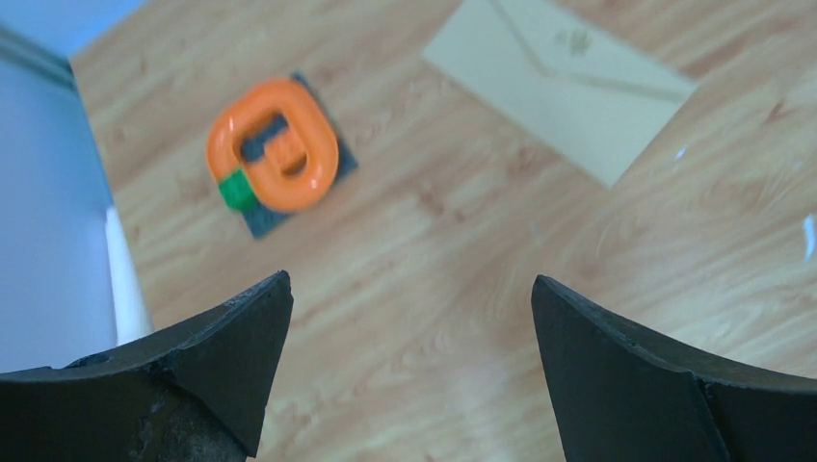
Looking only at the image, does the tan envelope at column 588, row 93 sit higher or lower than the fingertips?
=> In the image, the tan envelope at column 588, row 93 appears higher than the fingertips.
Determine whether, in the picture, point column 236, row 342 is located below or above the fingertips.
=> In the picture, point column 236, row 342 is below the fingertips.
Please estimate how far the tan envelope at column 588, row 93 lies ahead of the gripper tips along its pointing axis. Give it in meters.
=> The tan envelope at column 588, row 93: 0.24 meters.
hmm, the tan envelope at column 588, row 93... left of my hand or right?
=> Hmm, right.
